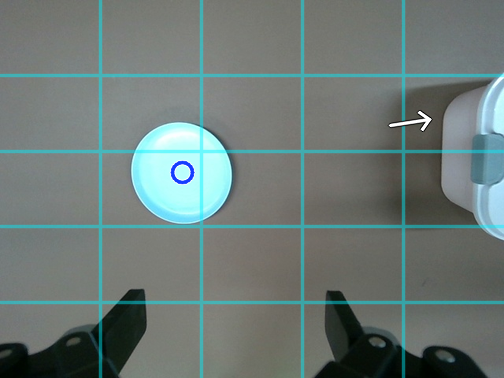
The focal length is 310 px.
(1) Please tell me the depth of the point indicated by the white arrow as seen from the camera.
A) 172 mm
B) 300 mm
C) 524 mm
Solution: C)
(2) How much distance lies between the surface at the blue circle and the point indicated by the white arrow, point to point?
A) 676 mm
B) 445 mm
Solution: B)
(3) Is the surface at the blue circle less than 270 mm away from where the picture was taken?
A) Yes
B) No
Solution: B)
